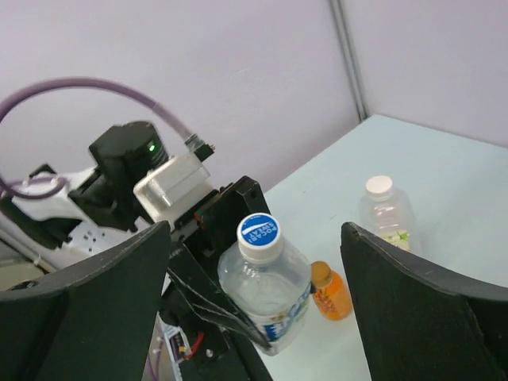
Q: Vector, fingertips to the blue label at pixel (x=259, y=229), camera axes x right, y down, z forward, centimetres.
A: (0.3, 0.7, 5.3)
Q: the fingertips are the origin. camera axes are x right, y down, z forward. where is the bottle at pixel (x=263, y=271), in centimetres?
A: (0.6, 3.8, 6.6)
